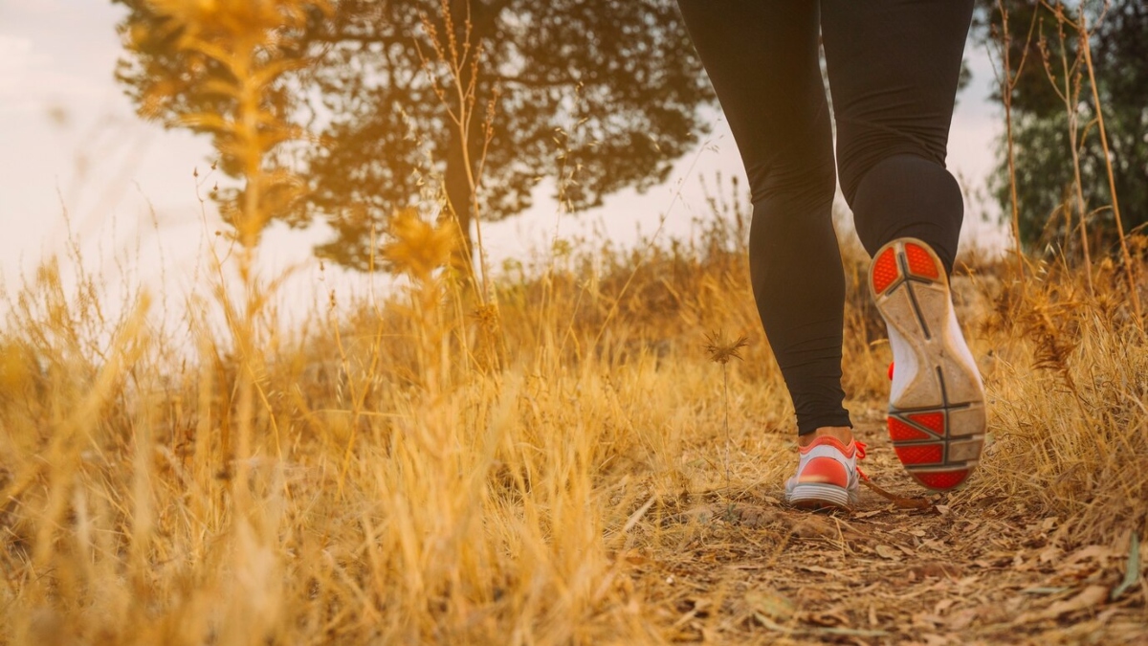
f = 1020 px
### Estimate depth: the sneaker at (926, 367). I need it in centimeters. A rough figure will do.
96 cm.

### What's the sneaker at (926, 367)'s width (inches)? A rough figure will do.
3 in.

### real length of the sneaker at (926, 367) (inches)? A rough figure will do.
9 in.

